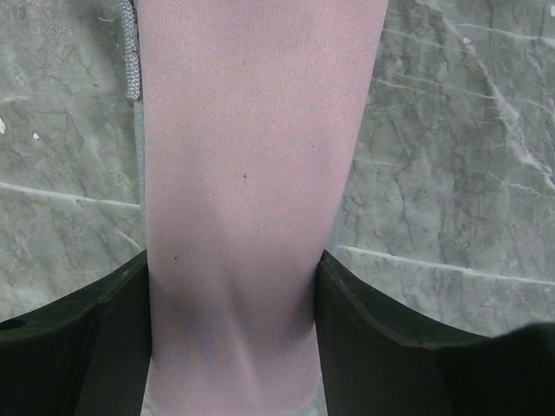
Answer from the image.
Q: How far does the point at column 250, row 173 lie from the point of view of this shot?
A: I'd say 108 millimeters.
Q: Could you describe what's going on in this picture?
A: Two black gripper fingers are on either side of a long piece of pale pink fabric, near its rounded lower end. It lies over a grey marbled surface with white veins, and a grey cord or edging shows along its upper left side.
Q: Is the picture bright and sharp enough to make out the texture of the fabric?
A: Yes, the lighting is even and the fine weave of the fabric is visible.
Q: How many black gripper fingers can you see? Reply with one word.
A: Two
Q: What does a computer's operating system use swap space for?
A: Extending memory onto disk storage
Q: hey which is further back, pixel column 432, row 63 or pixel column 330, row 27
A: Pixel column 432, row 63 is further.
